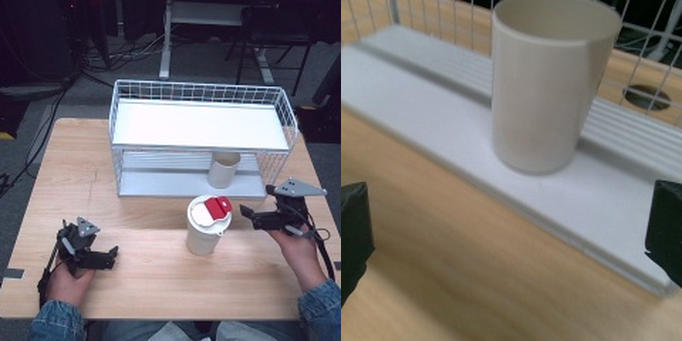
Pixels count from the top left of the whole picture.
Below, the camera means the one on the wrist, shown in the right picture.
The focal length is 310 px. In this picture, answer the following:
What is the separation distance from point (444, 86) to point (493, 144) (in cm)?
10.6

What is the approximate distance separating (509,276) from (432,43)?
0.29 m

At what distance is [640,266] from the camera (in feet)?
0.63

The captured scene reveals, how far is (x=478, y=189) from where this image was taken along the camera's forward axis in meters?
0.24

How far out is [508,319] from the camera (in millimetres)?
178

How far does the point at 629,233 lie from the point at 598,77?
10.1cm

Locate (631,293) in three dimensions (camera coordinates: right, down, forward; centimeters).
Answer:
(7.3, 7.6, 19.7)

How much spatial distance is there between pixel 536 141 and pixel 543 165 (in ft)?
0.08

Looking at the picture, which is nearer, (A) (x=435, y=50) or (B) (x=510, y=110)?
(B) (x=510, y=110)

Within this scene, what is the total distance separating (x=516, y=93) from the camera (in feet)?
0.60

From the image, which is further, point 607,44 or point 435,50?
point 435,50

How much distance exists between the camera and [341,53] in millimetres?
333

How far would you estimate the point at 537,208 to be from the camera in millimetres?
214

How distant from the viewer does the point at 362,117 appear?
272mm

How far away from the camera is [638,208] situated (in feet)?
0.73

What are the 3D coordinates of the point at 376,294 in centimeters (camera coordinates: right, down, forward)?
(-8.2, 7.5, 17.8)

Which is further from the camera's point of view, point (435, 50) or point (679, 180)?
point (435, 50)
